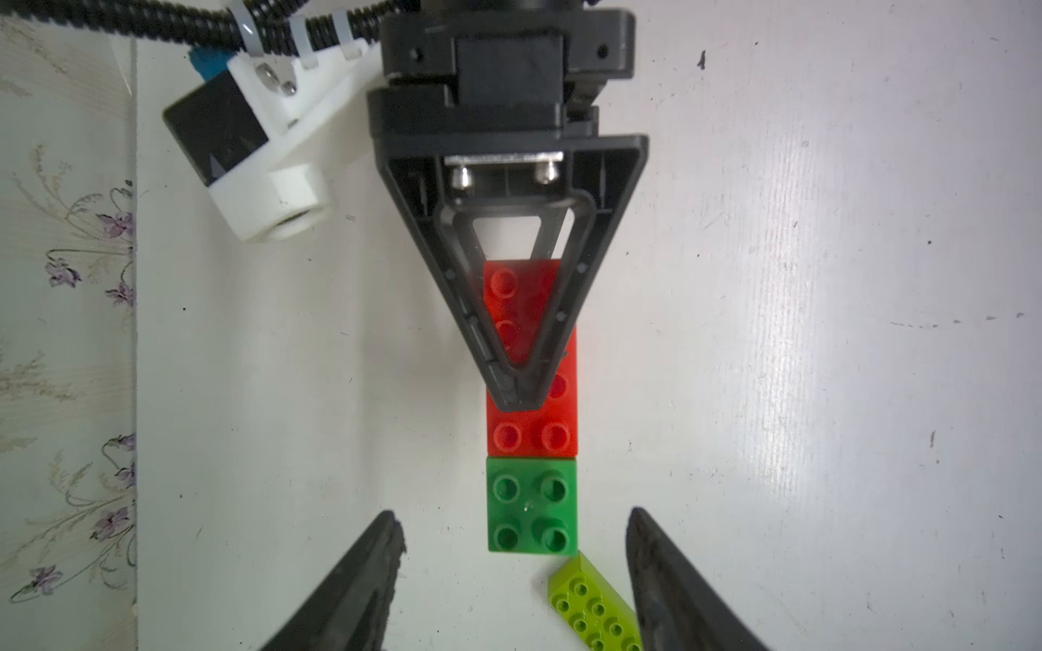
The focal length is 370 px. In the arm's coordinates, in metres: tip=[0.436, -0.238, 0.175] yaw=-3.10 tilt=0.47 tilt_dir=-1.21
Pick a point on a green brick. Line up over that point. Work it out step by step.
Green brick: pixel (533, 514)
Going straight down, the gripper lands at: (529, 477)
Gap right in the picture: about 0.002 m
Gap up in the picture: about -0.011 m
Picture right, in the arm's axes = (cos(yaw), sin(yaw)) = (cos(-3.10), sin(-3.10)) = (-0.999, -0.042)
Picture up, in the arm's axes = (-sin(yaw), cos(yaw)) = (0.042, -0.999)
Move = gap right * picture right + gap up * picture up = 0.002 * (-0.999, -0.042) + (-0.011) * (0.042, -0.999) = (-0.002, 0.011) m
Goal = tip + move = (0.436, -0.238) + (-0.002, 0.011) = (0.434, -0.227) m
Distance to move = sqrt((-0.002)^2 + 0.011^2) = 0.011 m
Lined up before moving (within 0.02 m)? 0.011 < 0.02, so yes
